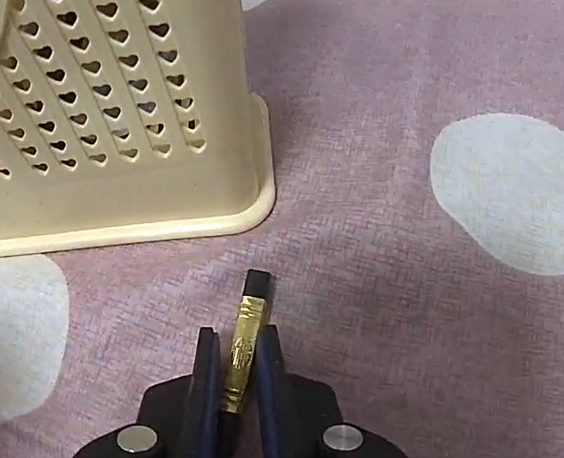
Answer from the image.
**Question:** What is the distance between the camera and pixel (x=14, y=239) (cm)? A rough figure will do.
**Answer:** about 15 centimetres

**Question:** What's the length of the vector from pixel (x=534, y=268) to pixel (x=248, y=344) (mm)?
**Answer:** about 86 millimetres

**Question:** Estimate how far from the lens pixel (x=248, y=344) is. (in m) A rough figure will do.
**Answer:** about 0.13 metres

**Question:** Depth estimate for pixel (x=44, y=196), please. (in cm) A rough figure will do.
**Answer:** about 13 centimetres

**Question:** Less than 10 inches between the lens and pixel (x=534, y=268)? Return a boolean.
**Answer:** true

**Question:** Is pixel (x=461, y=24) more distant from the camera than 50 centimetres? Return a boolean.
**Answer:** false

